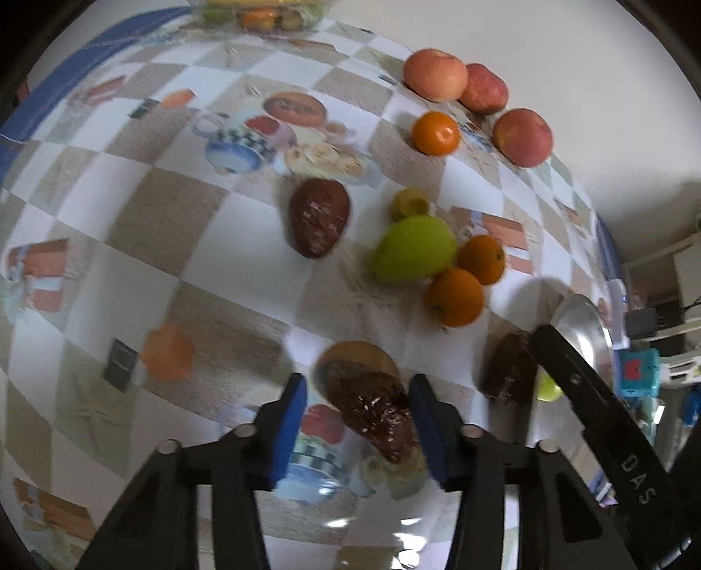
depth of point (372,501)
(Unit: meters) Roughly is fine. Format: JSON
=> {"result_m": 0.13}
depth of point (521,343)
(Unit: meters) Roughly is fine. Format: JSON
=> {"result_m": 0.16}
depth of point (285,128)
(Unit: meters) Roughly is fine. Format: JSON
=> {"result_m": 0.16}
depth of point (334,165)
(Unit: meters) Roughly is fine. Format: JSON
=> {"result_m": 0.17}
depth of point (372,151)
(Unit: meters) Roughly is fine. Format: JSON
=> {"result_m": 0.18}
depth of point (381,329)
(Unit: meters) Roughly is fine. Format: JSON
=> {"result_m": 0.16}
